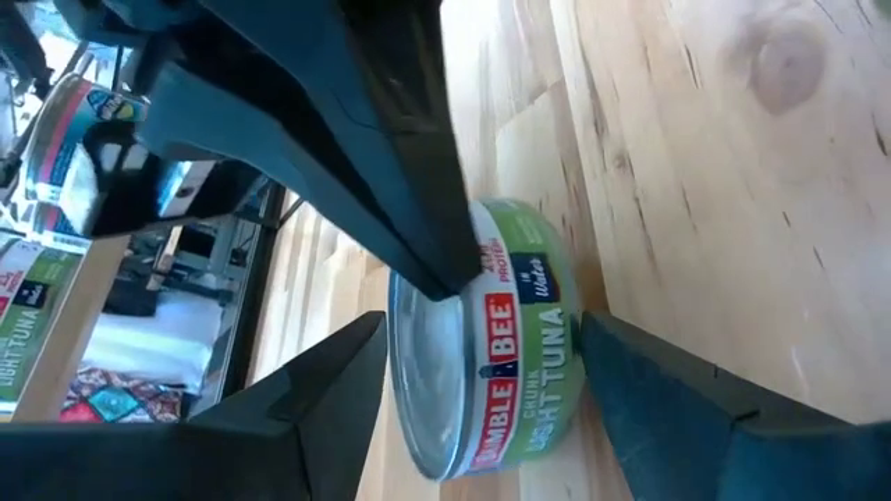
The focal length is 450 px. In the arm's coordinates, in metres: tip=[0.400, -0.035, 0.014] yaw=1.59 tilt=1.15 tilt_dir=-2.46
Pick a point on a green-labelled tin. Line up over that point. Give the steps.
Green-labelled tin: pixel (487, 368)
Where the gripper would land: (490, 333)
Error right in the picture ~ 0.007 m
Error up in the picture ~ -0.011 m
Picture right, in the arm's axes = (cos(yaw), sin(yaw)) = (cos(1.59), sin(1.59)) = (-0.019, 1.000)
Picture up, in the arm's axes = (-sin(yaw), cos(yaw)) = (-1.000, -0.019)
Move = error right * picture right + error up * picture up = 0.007 * (-0.019, 1.000) + (-0.011) * (-1.000, -0.019) = (0.011, 0.007) m
Target = tip + move = (0.400, -0.035) + (0.011, 0.007) = (0.411, -0.028) m
Length of the move = sqrt(0.011**2 + 0.007**2) = 0.013 m
Lined up already (within 0.02 m)? 0.013 < 0.02, so yes
